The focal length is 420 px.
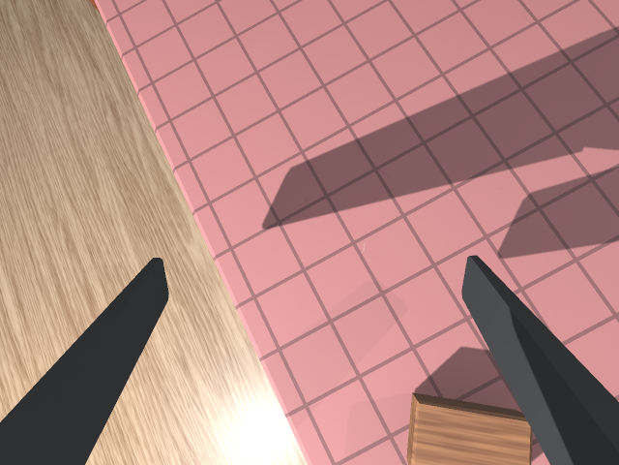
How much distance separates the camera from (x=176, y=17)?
194 millimetres

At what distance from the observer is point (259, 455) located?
29.48 inches

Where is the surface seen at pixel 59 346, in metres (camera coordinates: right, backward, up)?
(-0.506, -0.848, -0.230)

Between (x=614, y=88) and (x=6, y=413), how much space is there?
1.069 m

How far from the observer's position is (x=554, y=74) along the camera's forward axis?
162 millimetres

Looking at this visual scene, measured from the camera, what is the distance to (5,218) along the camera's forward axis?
3.059 ft

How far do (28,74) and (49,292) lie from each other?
0.542 m

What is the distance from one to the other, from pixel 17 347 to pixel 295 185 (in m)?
0.947

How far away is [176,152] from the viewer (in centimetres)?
17.8

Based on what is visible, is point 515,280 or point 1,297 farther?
point 1,297

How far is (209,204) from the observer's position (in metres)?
0.171

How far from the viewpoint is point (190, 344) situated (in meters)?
0.811

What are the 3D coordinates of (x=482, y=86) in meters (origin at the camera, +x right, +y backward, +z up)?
(0.068, -0.165, 0.058)

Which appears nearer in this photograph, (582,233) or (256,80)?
(582,233)

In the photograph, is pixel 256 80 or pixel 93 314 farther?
pixel 93 314

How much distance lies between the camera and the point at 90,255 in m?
0.883

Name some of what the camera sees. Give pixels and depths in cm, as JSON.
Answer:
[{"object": "block", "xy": [466, 433], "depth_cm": 12.5}]

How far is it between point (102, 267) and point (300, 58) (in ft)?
2.716
